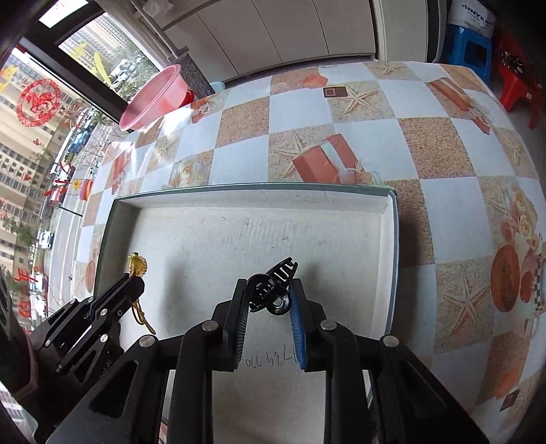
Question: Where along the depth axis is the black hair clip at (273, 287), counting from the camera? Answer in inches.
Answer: 4.8 inches

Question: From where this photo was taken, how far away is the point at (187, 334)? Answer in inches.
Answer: 2.7 inches

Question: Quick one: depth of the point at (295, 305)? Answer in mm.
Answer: 96 millimetres

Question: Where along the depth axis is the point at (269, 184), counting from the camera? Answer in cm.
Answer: 13.6 centimetres

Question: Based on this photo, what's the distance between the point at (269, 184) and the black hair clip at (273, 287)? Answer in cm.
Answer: 6.6 centimetres

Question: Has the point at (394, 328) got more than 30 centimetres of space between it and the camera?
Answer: No

